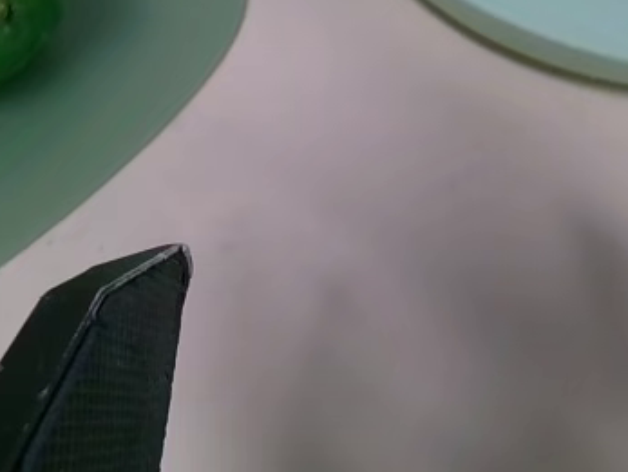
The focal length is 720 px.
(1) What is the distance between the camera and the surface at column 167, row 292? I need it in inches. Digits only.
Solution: 3.7
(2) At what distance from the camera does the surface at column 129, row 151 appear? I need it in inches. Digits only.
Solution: 7.0
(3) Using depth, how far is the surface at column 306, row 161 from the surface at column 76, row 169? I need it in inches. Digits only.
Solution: 2.2
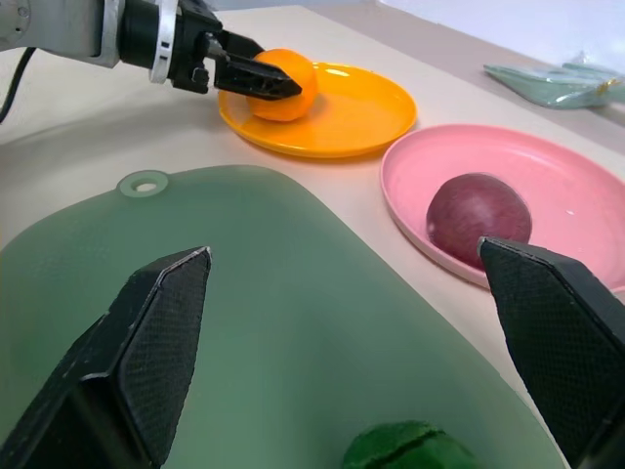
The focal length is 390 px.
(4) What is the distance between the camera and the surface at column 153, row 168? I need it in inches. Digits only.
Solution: 12.4
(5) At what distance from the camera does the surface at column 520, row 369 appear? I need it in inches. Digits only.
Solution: 3.2
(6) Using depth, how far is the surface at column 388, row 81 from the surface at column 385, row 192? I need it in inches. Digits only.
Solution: 7.8
